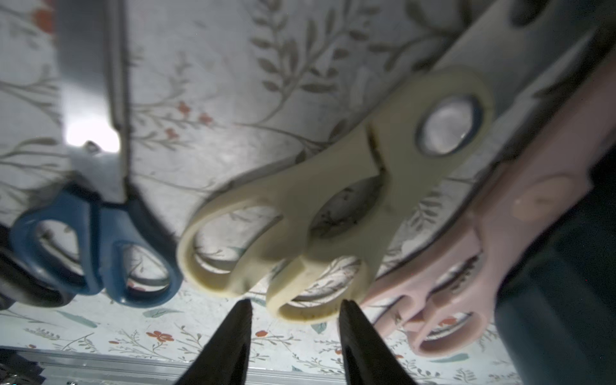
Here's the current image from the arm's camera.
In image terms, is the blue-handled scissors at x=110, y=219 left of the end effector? yes
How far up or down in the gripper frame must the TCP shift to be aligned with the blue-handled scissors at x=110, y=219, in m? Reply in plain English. The TCP, moving up or down in the end effector's frame to center on the blue-handled scissors at x=110, y=219, needs to go 0.041 m up.
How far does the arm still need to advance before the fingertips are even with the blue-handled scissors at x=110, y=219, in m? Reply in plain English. Projected onto the approach axis, the distance from the fingertips to the blue-handled scissors at x=110, y=219 comes to 0.006 m.
